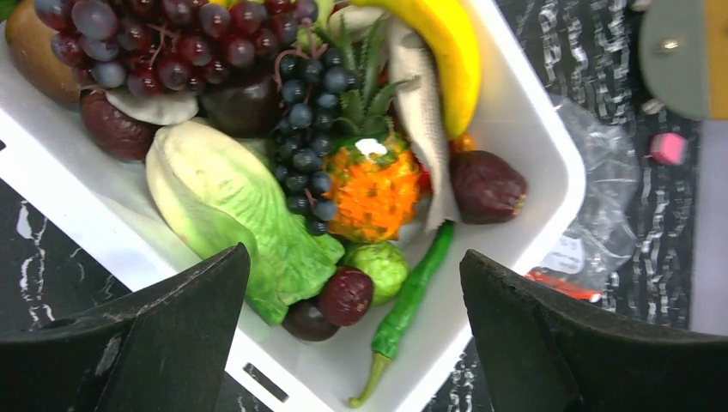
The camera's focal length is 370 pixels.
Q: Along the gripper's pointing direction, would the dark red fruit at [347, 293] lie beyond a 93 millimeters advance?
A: no
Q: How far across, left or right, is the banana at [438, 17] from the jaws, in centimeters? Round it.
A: right by 6 centimeters
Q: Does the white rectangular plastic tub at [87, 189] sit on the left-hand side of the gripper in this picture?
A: yes
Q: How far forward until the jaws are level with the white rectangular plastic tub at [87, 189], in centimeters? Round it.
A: 5 centimeters
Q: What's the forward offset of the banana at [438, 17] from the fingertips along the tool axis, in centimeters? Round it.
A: 20 centimeters
